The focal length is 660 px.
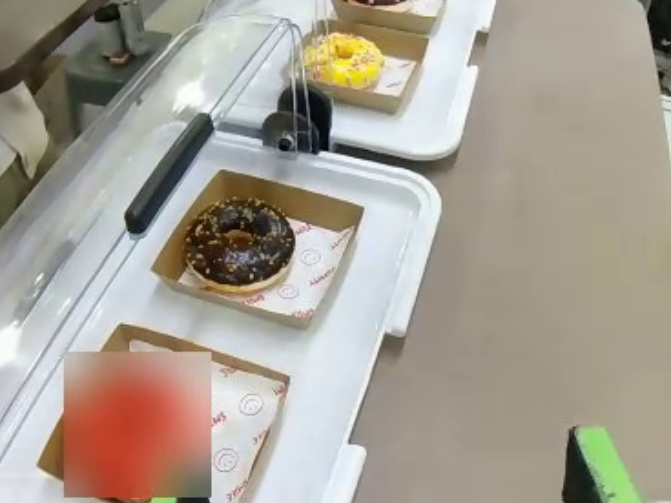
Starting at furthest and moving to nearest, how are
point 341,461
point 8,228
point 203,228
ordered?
point 203,228
point 341,461
point 8,228

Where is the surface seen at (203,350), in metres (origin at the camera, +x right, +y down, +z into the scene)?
(-0.102, 0.076, 0.498)

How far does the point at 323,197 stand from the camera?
57.6cm

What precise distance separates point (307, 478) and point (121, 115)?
283 mm

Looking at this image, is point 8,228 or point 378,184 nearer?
point 8,228

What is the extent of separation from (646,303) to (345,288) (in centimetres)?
27.3

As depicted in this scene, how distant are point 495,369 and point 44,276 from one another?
0.34 metres

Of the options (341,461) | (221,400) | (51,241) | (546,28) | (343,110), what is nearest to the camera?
(51,241)

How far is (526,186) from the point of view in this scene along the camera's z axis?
25.30 inches

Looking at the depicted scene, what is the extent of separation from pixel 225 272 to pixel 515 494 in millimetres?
279

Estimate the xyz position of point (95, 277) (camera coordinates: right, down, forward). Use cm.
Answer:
(-12.2, 1.3, 32.2)

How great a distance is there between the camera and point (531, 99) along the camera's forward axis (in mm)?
743

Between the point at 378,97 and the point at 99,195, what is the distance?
387 millimetres

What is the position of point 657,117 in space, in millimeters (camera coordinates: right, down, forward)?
(395, -166, 736)

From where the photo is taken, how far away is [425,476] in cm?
44.8

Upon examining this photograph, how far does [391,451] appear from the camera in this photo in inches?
18.11

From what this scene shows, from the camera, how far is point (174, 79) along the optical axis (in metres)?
0.45

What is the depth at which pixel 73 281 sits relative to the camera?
0.32 meters

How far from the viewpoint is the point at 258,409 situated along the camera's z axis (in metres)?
0.47

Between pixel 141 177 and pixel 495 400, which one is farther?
pixel 495 400

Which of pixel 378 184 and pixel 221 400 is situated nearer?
pixel 221 400

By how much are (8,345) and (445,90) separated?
567 millimetres

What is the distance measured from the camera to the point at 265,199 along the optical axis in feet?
1.95
